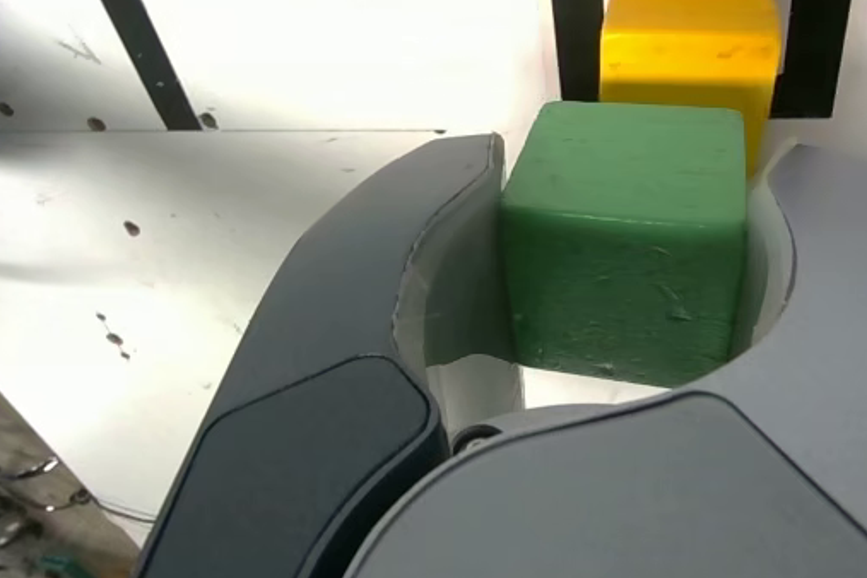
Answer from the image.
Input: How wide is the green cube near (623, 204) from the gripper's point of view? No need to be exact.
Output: approx. 4 centimeters
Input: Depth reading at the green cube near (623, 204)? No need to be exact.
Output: approx. 11 centimeters
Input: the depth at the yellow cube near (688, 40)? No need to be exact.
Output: approx. 15 centimeters
